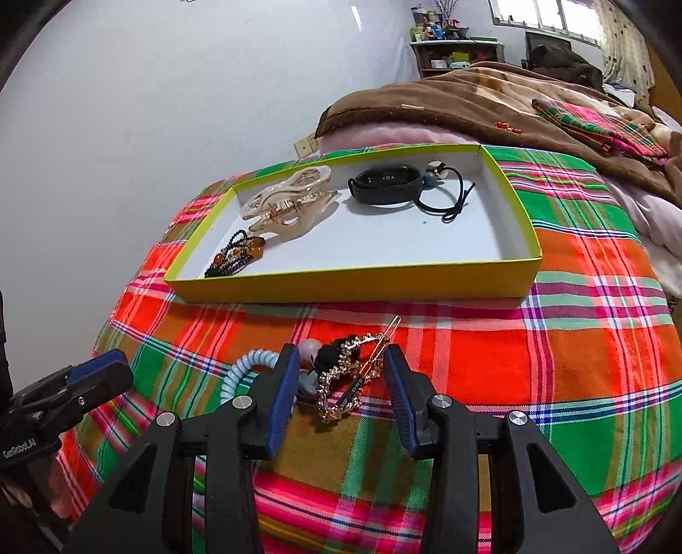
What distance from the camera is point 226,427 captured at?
0.07m

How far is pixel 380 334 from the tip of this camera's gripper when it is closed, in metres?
0.03

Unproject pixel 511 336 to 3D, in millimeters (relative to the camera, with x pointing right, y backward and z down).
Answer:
(91, -116, 27)

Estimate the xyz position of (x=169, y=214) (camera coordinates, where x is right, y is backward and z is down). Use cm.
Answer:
(-60.8, -77.3, -25.7)

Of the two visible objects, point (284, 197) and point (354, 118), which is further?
point (354, 118)

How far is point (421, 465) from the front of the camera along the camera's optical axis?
93 mm

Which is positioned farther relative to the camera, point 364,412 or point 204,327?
point 204,327

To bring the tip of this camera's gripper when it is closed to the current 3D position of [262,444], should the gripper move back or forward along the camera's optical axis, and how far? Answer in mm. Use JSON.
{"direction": "back", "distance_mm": 64}

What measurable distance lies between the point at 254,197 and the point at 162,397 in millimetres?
194

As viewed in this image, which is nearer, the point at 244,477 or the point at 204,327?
the point at 244,477

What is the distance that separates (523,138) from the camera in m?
0.29

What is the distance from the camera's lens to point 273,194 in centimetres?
21.9

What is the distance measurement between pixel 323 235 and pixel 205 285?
0.10 metres

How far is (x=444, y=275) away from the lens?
125 mm

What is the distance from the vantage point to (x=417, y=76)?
5.191ft

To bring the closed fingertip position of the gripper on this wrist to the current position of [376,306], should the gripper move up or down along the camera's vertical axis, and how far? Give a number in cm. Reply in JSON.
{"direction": "up", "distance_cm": 2.4}

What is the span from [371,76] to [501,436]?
5.949ft

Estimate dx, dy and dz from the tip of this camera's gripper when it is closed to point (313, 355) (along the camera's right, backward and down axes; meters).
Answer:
(-0.015, -0.004, 0.000)

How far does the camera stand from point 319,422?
0.394ft

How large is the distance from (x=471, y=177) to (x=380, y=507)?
0.26m

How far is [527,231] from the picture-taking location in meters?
0.12

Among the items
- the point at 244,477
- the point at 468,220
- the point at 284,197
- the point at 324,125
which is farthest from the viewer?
the point at 324,125

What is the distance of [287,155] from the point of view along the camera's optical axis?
107.6 centimetres

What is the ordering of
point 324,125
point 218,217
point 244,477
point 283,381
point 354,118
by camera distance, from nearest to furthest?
point 244,477 < point 283,381 < point 218,217 < point 354,118 < point 324,125

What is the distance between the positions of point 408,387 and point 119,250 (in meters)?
0.97

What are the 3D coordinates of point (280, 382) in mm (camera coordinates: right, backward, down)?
(-22, -91, 36)
